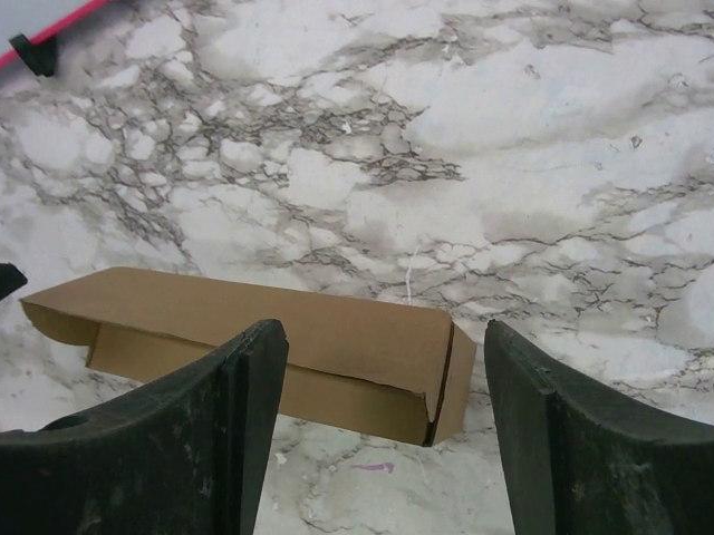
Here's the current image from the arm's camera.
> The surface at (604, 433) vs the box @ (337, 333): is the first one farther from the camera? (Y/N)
N.
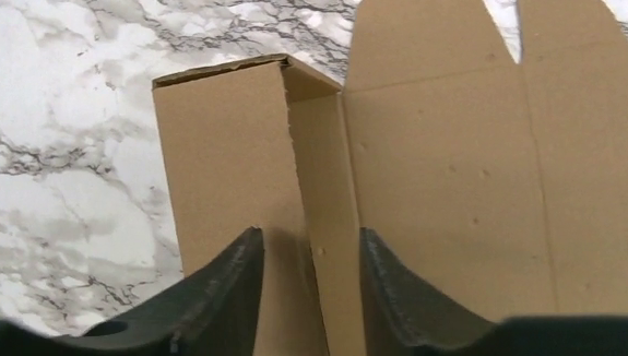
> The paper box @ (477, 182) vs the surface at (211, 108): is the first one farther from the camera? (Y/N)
Y.
